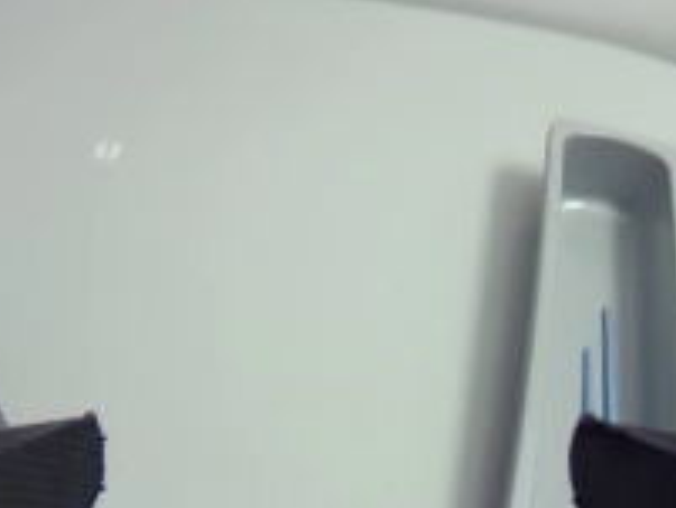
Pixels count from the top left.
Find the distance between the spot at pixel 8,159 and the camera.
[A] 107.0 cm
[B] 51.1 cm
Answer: B
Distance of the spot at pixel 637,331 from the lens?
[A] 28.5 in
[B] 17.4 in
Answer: B
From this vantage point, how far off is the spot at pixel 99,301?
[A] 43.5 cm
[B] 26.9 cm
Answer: A
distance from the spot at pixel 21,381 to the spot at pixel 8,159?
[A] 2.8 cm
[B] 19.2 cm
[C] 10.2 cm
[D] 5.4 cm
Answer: B
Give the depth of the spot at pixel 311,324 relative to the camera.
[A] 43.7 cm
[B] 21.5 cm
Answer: A
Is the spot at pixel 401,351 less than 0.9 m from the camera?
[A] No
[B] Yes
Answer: B
